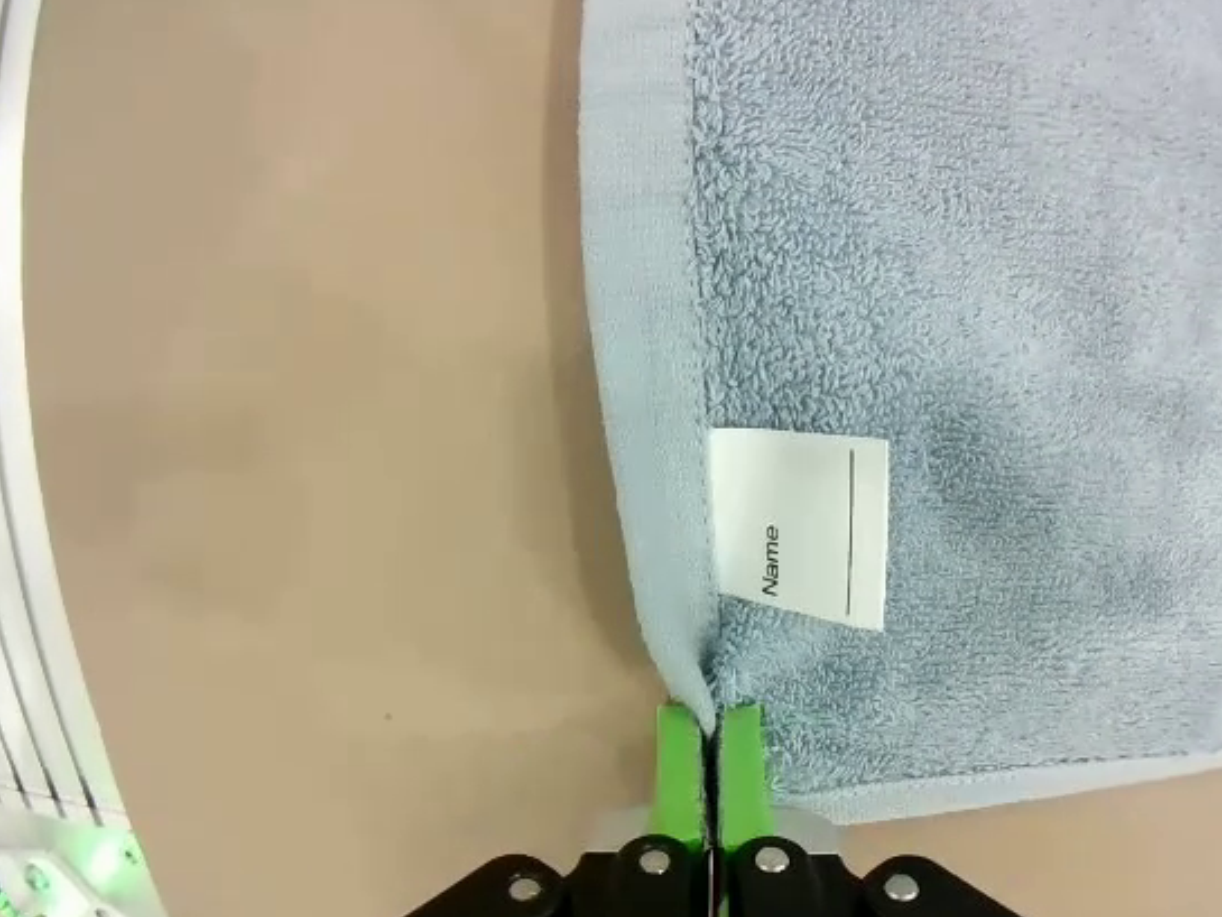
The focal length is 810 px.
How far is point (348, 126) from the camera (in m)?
0.121
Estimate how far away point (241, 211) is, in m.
0.124
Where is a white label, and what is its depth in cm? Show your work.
Position in the image: (801, 528)
Edges: (793, 610), (800, 433)
Size in pixels = √((800 − 793)² + (610 − 433)²) = 177 px
Actual size ≈ 3.2 cm
Depth = focal length × actual size / size in pixels = 810 × 3.2 / 177 = 14.6 cm
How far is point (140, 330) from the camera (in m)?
0.129
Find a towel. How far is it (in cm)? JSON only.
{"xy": [1066, 315], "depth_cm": 13.6}
